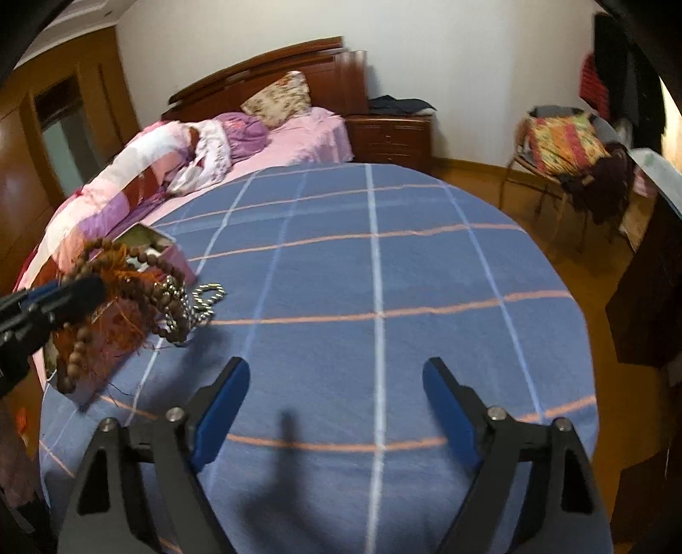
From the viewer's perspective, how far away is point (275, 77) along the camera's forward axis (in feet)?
4.46

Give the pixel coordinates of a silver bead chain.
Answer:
(200,298)

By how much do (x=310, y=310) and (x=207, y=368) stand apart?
0.294 ft

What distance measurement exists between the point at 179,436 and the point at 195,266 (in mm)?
234

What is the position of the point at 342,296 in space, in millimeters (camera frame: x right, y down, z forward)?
(7, 4, 198)

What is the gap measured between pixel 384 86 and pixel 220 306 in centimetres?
196.4

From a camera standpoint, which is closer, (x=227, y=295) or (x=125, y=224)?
(x=227, y=295)

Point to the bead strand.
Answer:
(121, 291)

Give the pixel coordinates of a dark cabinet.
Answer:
(648, 307)

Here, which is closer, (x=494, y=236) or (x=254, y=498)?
(x=254, y=498)

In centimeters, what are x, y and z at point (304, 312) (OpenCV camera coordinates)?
(-2.1, 1.5, 19.4)

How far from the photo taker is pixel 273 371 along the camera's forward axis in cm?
16.3

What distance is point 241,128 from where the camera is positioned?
40.26 inches

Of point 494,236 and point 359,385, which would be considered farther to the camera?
point 494,236

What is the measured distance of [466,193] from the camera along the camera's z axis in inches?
10.40

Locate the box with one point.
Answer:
[169, 252]

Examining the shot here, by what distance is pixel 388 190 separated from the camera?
292 mm

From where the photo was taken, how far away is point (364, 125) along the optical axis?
4.496 ft

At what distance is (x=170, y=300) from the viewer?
0.444ft

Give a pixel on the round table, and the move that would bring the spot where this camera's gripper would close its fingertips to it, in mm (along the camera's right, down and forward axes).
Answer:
(384, 277), offset (39, -47, 73)

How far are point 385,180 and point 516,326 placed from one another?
24.0cm

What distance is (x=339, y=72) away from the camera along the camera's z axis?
1.25 m
